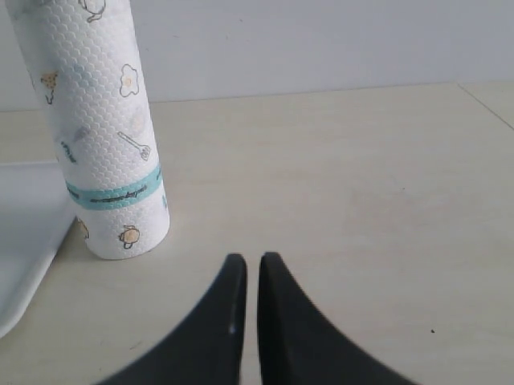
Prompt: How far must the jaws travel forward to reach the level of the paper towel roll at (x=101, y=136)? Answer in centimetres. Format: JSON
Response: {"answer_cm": 19.7}

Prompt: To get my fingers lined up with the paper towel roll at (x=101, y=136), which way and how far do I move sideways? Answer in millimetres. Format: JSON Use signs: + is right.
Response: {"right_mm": -116}

